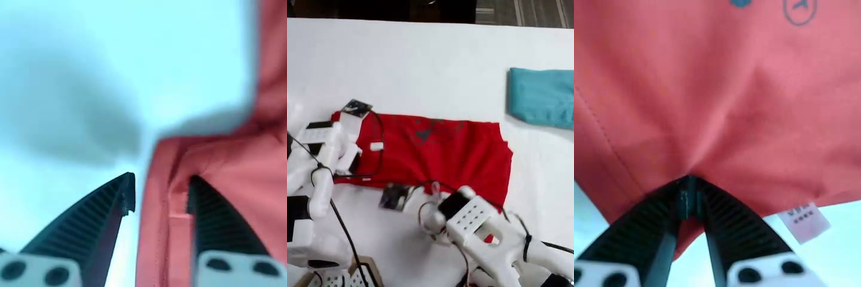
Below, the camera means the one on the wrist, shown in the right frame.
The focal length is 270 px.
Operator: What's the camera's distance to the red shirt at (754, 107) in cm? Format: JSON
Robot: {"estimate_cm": 12}
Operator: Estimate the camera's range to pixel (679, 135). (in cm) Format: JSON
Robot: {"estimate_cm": 12}
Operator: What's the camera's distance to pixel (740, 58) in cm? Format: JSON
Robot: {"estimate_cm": 11}
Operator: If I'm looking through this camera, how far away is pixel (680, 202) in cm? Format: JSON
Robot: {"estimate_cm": 11}
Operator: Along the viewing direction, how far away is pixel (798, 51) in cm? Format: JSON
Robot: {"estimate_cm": 11}
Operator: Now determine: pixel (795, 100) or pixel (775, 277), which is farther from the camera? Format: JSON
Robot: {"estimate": "pixel (795, 100)"}
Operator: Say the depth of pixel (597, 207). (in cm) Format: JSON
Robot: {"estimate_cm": 12}
